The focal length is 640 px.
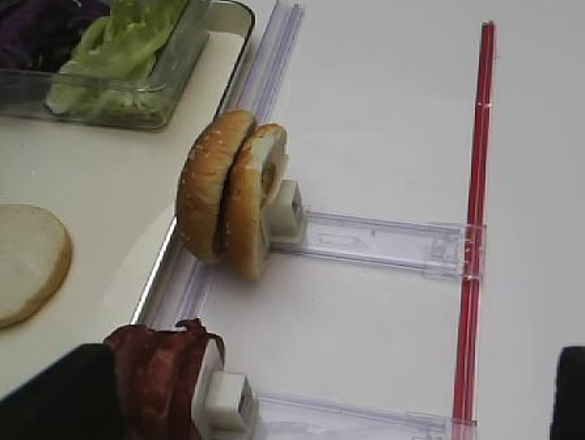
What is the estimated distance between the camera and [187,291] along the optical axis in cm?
39.6

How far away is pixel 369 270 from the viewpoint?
1.289ft

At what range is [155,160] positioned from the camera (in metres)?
0.461

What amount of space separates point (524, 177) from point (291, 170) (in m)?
0.159

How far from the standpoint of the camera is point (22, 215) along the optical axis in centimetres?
41.7

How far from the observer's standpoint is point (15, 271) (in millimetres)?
393

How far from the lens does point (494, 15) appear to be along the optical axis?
0.526 metres

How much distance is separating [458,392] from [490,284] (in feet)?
0.234

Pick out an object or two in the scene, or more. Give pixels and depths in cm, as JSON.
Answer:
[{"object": "patties", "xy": [164, 385], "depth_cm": 29.4}]

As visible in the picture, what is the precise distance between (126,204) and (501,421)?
271mm

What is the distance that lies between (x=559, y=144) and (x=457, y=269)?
129 mm

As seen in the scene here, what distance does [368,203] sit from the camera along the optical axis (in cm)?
42.2

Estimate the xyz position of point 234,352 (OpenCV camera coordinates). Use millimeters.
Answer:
(-33, 76, 370)

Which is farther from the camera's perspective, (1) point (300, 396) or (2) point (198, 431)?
(1) point (300, 396)

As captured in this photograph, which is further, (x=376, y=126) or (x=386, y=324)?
(x=376, y=126)

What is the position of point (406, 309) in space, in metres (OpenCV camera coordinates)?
(0.067, 0.053, 0.375)

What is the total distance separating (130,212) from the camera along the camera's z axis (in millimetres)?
433
